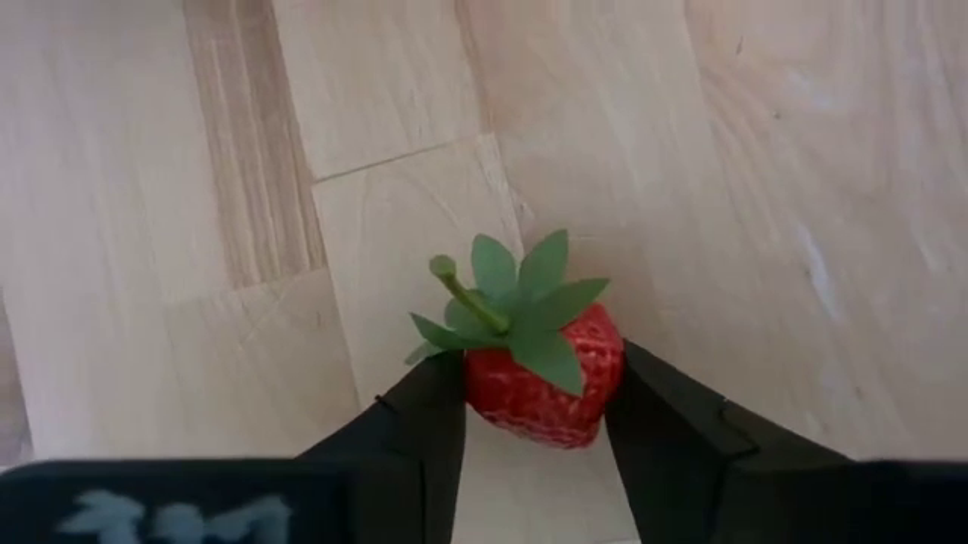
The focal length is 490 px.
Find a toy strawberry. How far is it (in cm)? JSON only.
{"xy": [530, 327], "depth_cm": 9.5}
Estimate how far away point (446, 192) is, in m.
0.112
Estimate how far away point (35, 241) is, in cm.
12.8
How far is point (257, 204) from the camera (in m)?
0.120
